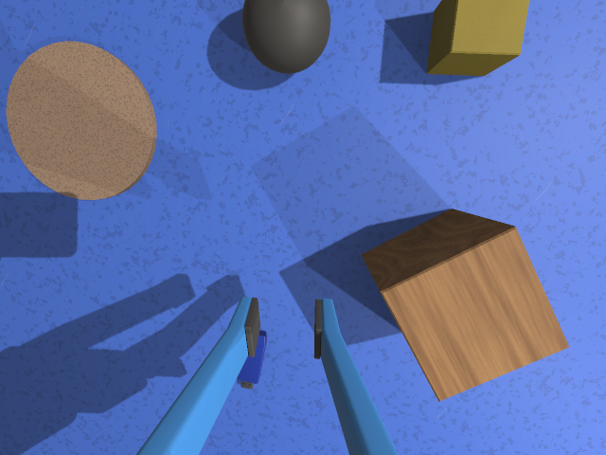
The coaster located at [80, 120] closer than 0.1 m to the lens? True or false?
False.

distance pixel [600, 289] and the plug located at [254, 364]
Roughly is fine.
0.22 m

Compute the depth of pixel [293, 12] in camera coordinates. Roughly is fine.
The depth is 0.13 m.

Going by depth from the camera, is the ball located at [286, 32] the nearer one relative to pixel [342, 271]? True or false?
True.

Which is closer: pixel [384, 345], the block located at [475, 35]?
The block located at [475, 35] sits closer.

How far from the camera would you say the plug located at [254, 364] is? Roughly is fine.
Roughly 0.20 m from the viewpoint.

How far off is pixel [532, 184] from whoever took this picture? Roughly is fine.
It's about 0.17 m away.

